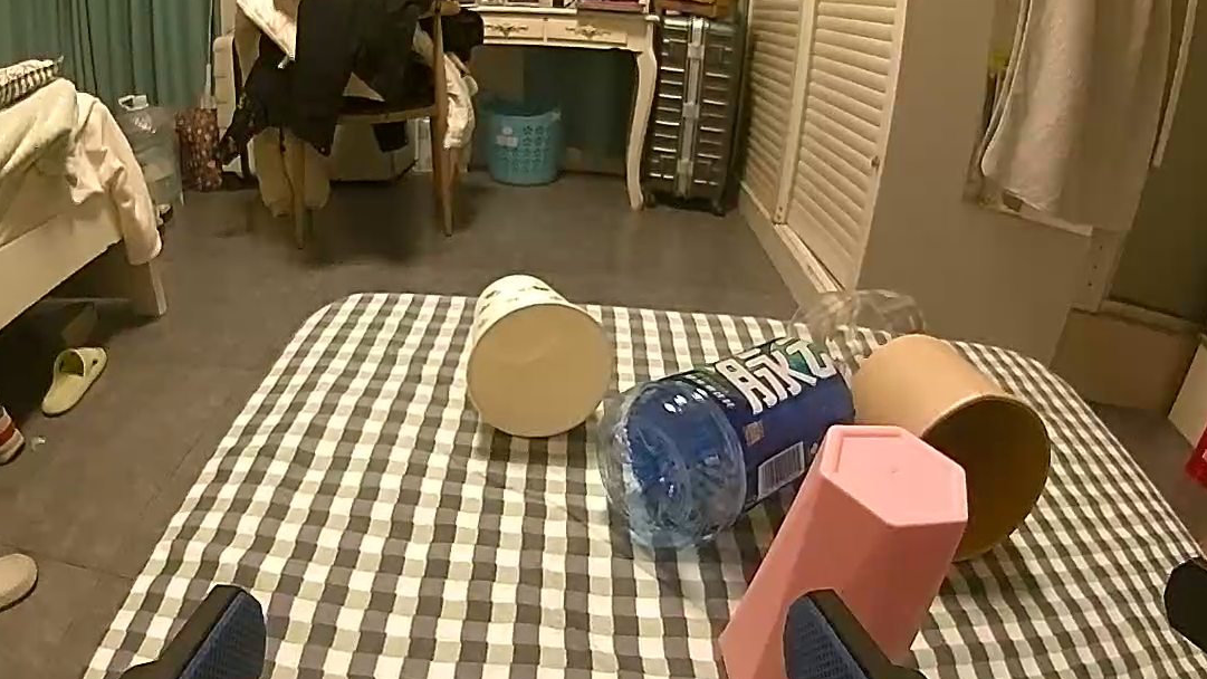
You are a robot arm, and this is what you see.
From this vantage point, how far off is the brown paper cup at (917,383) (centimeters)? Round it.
The brown paper cup at (917,383) sits about 27 centimeters away.
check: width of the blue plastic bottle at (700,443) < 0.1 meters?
yep
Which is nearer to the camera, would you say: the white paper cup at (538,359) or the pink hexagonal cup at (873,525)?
The pink hexagonal cup, I think.
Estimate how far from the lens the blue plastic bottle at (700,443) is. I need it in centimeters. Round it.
The blue plastic bottle at (700,443) sits about 25 centimeters away.
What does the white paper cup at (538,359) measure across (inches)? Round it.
Approximately 3 inches.
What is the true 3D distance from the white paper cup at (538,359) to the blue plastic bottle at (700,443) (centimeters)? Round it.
Estimated: 10 centimeters.
